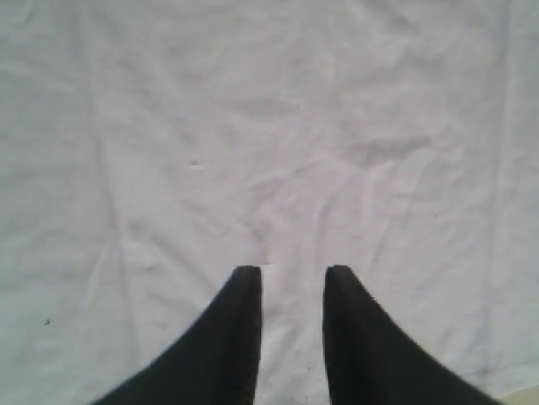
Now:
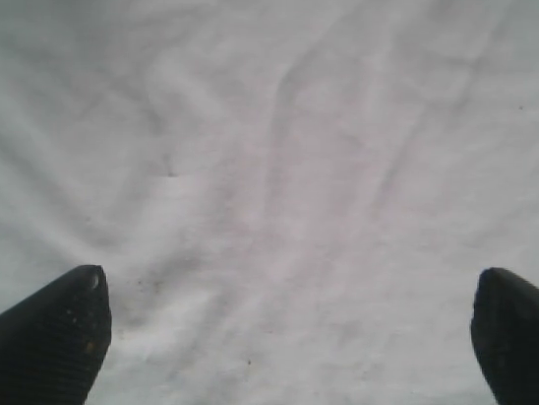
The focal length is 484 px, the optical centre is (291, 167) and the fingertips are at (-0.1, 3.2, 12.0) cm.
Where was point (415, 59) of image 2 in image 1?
[383, 196]
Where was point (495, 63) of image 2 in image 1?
[422, 194]
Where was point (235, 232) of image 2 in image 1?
[299, 292]
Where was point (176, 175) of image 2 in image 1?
[269, 264]
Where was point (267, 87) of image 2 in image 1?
[313, 214]
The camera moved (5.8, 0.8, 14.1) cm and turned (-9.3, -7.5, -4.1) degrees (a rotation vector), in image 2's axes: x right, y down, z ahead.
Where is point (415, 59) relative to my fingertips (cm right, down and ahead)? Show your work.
Same point in image 1: (383, 196)
Lens distortion: small
Corrected for the turn = (383, 196) rotated by (9.3, 7.5, 4.1) degrees = (452, 126)
Disparity in y = 126 - 59 = 67 px
Pixels from centre = 126 - 167 = -41 px
Depth = (focal length * move down - pixels from centre * move ahead) / disparity = (484 * 0.8 - (-41) * 14.1) / 67 = (387.2 - (-578.1)) / 67 = 965.3 / 67 = 14.4 cm
Right of the camera = (x - centre x) * depth / focal length = (415 - 291) * 14.4 / 484 = 3.7 cm
Down from the camera = (y - centre y) * depth / focal length = (59 - 167) * 14.4 / 484 = -3.2 cm
Offset = (right, down, depth) - fingertips = (3.7, -3.2, 14.4) - (-0.1, 3.2, 12.0) = (3.8, -6.4, 2.4) cm
Between the fingers? no
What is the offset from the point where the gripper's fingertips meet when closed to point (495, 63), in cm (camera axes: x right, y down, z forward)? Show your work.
Same point in image 1: (422, 194)
Lens distortion: small
Corrected for the turn = (422, 194) rotated by (9.3, 7.5, 4.1) degrees = (494, 127)
Disparity in y = 127 - 63 = 64 px
Pixels from centre = 127 - 167 = -40 px
Depth = (focal length * move down - pixels from centre * move ahead) / disparity = (484 * 0.8 - (-40) * 14.1) / 64 = (387.2 - (-564)) / 64 = 951.2 / 64 = 14.9 cm
Right of the camera = (x - centre x) * depth / focal length = (495 - 291) * 14.9 / 484 = 6.3 cm
Down from the camera = (y - centre y) * depth / focal length = (63 - 167) * 14.9 / 484 = -3.2 cm
Offset = (right, down, depth) - fingertips = (6.3, -3.2, 14.9) - (-0.1, 3.2, 12.0) = (6.4, -6.4, 2.9) cm
Between the fingers? no
